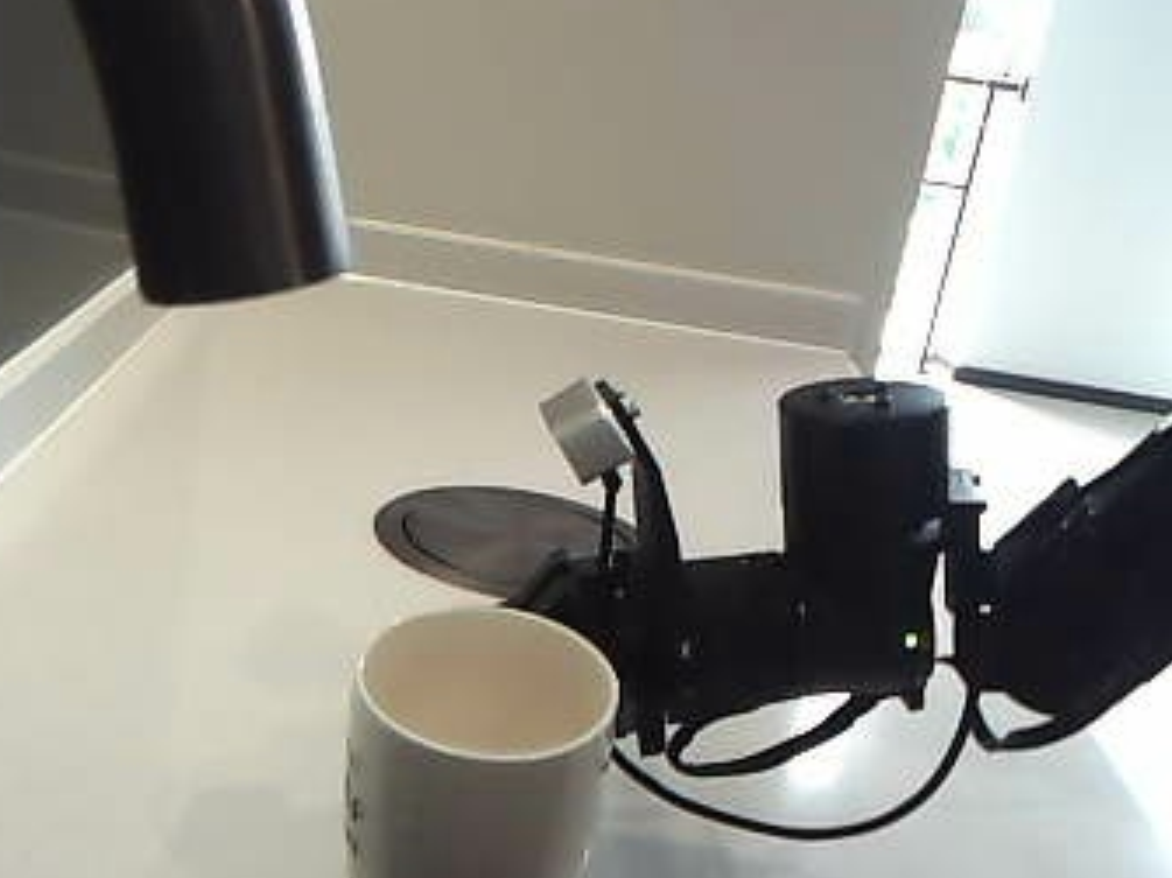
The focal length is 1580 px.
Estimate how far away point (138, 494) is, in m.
0.88
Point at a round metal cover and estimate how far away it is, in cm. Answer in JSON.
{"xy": [477, 540], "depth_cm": 87.7}
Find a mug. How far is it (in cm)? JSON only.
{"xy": [477, 701], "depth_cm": 54.4}
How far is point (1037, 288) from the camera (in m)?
3.82
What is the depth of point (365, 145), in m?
1.36
